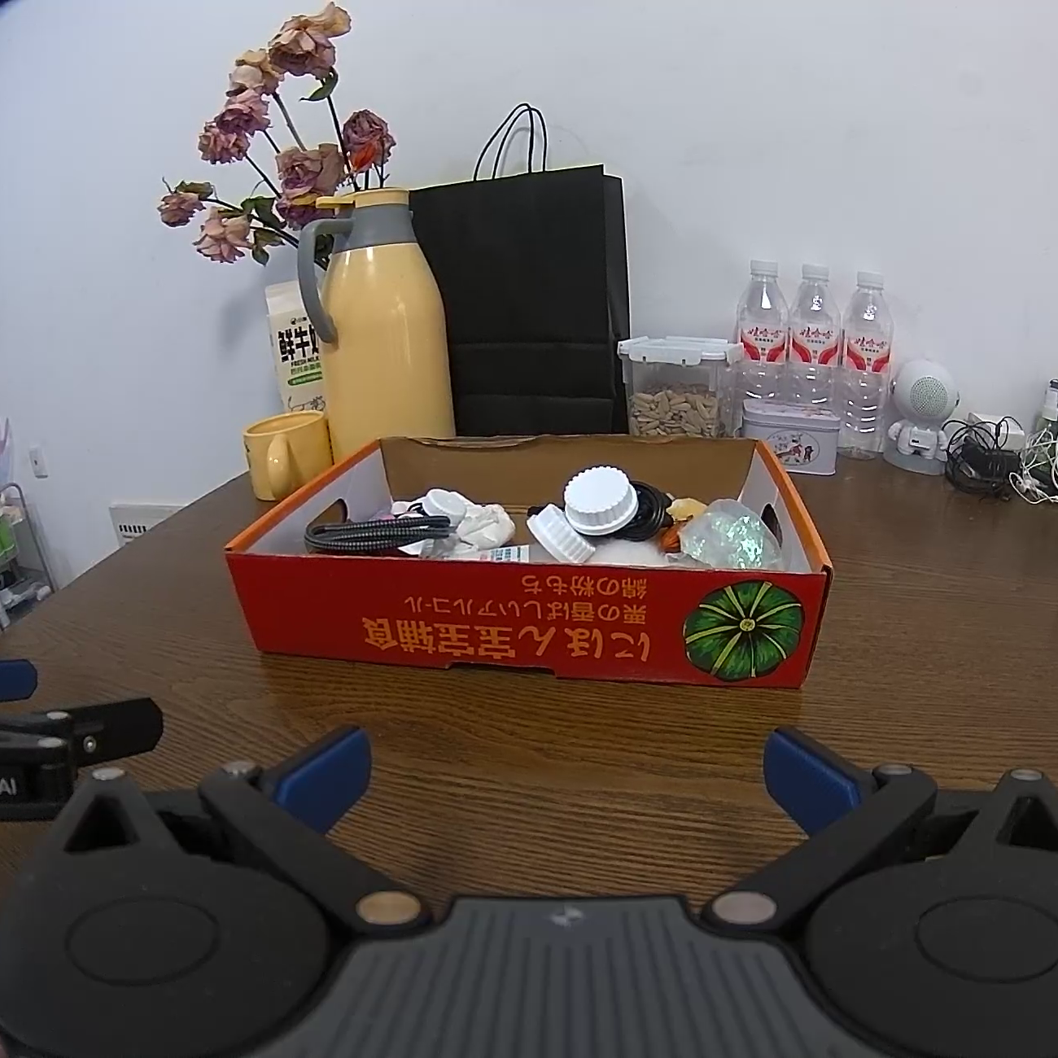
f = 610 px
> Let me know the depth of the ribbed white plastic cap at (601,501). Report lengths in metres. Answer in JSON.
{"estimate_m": 0.331}
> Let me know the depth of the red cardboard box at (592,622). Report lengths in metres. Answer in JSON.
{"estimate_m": 0.297}
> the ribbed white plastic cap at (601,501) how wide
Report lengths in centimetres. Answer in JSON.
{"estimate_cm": 4.1}
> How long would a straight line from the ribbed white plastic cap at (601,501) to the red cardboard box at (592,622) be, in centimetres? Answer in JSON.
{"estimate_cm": 7.3}
